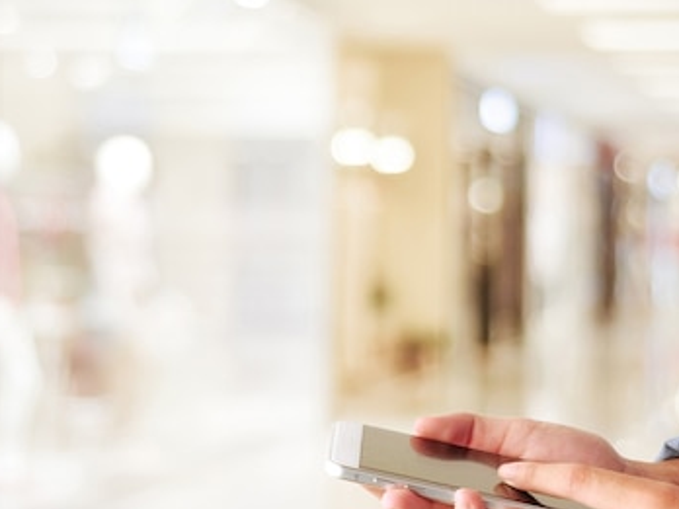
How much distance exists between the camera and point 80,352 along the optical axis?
9.32 metres

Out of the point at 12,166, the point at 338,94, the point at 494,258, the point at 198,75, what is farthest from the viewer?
the point at 494,258

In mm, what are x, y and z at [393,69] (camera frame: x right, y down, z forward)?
(565, -1957, 17428)

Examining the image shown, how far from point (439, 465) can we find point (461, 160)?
19225mm

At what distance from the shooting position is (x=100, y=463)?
372 inches

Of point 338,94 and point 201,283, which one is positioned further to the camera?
point 338,94

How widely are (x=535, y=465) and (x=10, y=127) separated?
7565 millimetres

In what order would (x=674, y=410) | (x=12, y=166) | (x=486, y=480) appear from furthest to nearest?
(x=674, y=410) > (x=12, y=166) > (x=486, y=480)

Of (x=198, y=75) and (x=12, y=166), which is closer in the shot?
(x=12, y=166)

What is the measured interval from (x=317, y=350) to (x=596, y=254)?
21.7 metres

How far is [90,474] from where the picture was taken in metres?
9.32

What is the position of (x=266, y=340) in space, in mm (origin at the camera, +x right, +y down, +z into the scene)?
(-557, 654, 12515)

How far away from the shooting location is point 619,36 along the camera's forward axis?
15181 millimetres

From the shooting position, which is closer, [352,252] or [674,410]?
[674,410]

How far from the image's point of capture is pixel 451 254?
1783 centimetres

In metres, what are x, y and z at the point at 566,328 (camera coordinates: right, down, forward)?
(3.61, 1.18, 26.31)

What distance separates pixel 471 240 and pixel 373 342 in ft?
14.7

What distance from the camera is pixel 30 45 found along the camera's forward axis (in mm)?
8589

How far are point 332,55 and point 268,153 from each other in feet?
5.99

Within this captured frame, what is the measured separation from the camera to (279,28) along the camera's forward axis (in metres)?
12.7

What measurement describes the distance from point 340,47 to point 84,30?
7.41m

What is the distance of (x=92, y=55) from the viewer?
936 cm

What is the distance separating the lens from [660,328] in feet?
87.8
